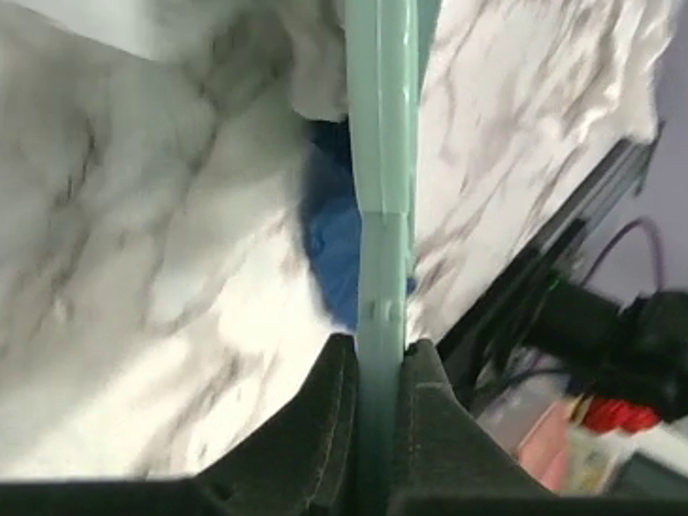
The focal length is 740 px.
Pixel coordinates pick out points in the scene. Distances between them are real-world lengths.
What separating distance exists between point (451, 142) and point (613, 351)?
267 mm

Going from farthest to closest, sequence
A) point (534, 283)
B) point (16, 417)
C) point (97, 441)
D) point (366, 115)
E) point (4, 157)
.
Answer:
1. point (534, 283)
2. point (97, 441)
3. point (16, 417)
4. point (4, 157)
5. point (366, 115)

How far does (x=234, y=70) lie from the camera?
176mm

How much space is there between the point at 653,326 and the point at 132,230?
16.17 inches

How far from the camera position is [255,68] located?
0.596 feet

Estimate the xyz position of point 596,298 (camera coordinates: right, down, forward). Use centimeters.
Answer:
(18.8, 3.0, 53.3)

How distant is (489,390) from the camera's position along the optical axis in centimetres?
51.4

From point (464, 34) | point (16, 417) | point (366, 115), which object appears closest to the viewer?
point (366, 115)

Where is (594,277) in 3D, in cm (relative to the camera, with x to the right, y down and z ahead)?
(30.4, 2.4, 87.1)

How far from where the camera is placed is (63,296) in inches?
6.36

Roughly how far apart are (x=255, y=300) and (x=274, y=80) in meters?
0.070

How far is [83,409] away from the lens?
18.2cm

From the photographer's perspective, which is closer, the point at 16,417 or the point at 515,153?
the point at 16,417

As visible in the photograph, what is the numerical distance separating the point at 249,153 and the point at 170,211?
28 mm

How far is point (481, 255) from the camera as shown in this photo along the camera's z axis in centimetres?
41.1

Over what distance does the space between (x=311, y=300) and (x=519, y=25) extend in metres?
0.155

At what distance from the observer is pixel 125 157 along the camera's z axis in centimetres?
16.0

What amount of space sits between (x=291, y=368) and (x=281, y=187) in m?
0.081

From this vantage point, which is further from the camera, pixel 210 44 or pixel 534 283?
pixel 534 283

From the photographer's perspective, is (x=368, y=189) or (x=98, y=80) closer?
(x=368, y=189)

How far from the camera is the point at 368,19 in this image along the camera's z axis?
0.353 ft

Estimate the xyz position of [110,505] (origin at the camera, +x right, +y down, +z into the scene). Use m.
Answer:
(-0.012, 0.013, 0.038)

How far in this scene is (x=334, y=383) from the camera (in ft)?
0.366
